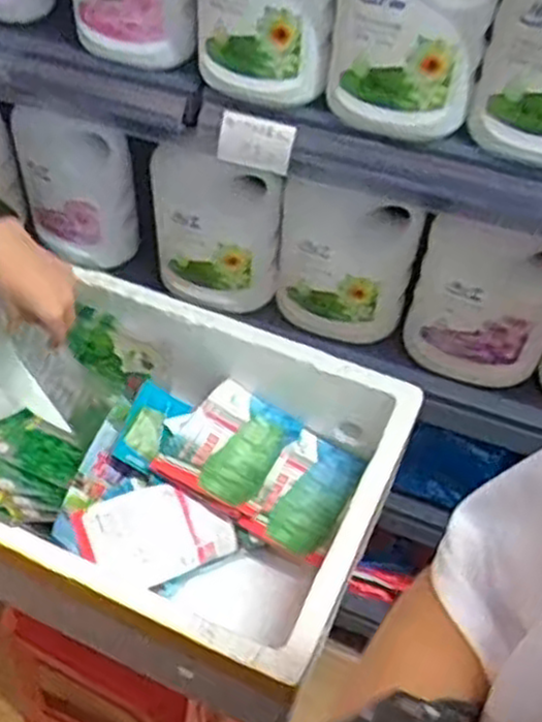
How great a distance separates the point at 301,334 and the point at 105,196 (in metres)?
0.298

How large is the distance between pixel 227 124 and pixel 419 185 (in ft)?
0.618

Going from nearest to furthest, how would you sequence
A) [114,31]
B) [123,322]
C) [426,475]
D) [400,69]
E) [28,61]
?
[400,69]
[114,31]
[28,61]
[123,322]
[426,475]

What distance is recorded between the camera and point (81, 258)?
1.108m

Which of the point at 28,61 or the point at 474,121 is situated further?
the point at 28,61

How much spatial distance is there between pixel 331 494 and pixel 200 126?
445 millimetres

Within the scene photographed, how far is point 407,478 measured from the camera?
1.194m

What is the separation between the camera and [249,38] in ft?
2.439

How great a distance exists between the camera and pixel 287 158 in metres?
0.778

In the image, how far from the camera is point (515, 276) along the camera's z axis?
0.865 metres

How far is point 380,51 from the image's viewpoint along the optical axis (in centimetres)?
71.7

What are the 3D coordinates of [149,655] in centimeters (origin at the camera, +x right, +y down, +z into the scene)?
(-12.6, 30.6, 81.5)

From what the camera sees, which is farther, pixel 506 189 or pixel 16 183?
pixel 16 183

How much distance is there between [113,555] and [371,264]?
17.34 inches

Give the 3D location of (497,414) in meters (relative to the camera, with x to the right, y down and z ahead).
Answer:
(0.262, 0.065, 0.981)

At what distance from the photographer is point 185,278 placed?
1051mm

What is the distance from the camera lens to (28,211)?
109.1 cm

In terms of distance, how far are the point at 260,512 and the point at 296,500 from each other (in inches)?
2.31

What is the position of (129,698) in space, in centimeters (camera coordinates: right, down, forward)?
(-18.3, 43.9, 101.3)

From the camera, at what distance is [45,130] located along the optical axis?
96.5cm

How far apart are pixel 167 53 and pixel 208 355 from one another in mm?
366

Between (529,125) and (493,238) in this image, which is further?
(493,238)

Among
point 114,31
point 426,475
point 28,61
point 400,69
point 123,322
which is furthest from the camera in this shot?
point 426,475
